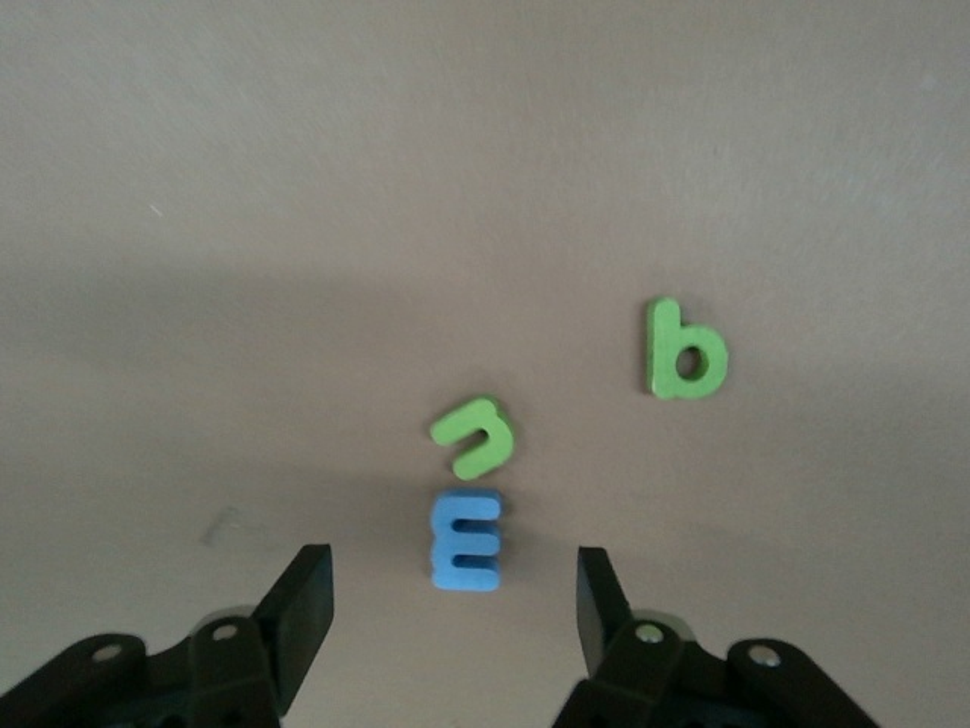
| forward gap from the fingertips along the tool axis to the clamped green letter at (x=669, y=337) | 2.9 cm. |
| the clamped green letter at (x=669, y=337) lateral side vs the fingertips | Right. |
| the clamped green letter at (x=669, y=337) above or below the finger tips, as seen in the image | Above. |
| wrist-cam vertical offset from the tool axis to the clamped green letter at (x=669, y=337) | Up 7.0 cm. |
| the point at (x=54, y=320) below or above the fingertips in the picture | Above. |
